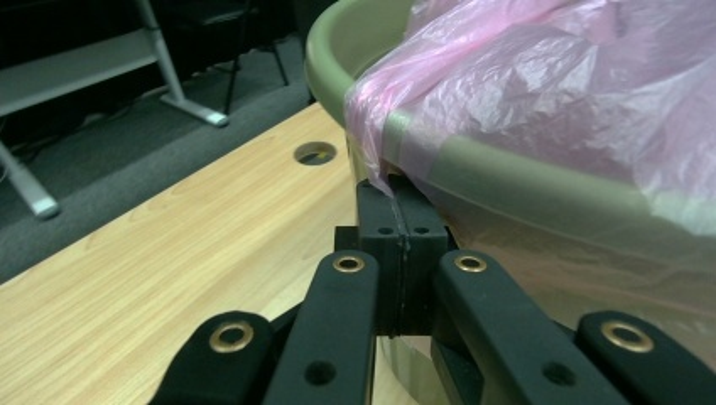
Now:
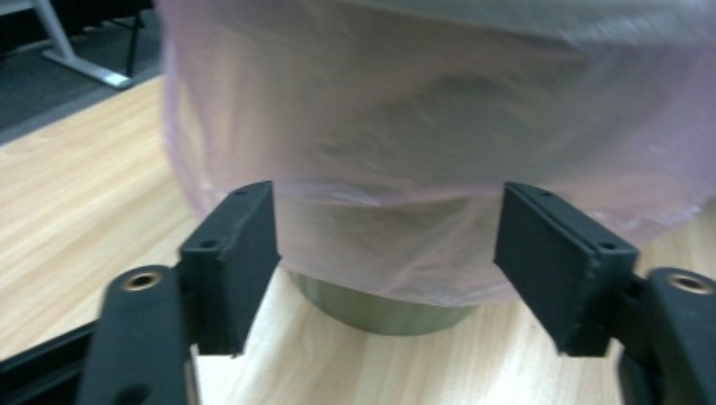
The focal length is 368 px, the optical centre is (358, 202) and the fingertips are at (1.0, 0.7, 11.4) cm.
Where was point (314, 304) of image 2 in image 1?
[405, 388]
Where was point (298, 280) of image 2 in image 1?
[391, 364]
